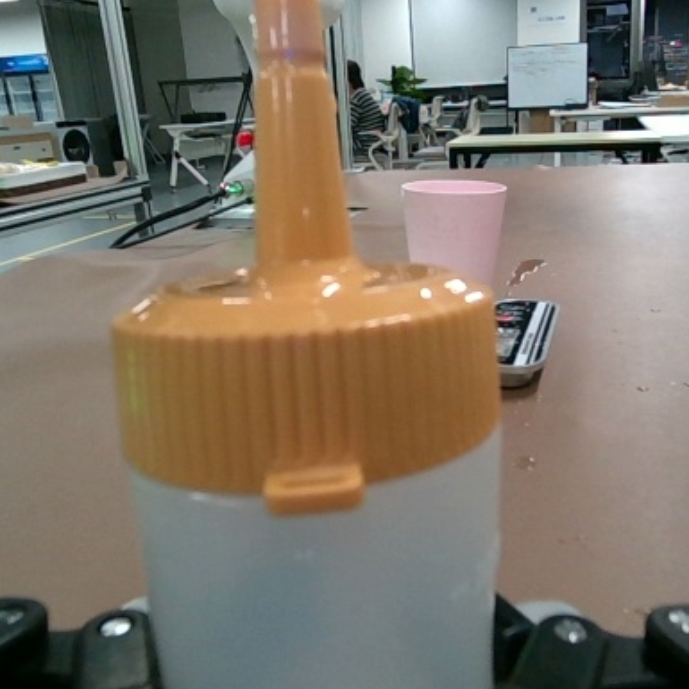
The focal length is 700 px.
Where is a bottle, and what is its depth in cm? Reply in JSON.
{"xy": [310, 392], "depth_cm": 7.1}
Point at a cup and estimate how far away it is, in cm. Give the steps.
Location: (453, 217)
Edge pixels: (405, 220), (499, 234)
Size in pixels = √((499 - 405)² + (234 - 220)²) = 95 px
True size ≈ 6.8 cm
Depth = focal length × true size / size in pixels = 700 × 6.8 / 95 = 50.1 cm
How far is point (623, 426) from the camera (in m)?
0.40
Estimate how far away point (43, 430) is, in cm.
42.5
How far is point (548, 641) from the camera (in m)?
0.11
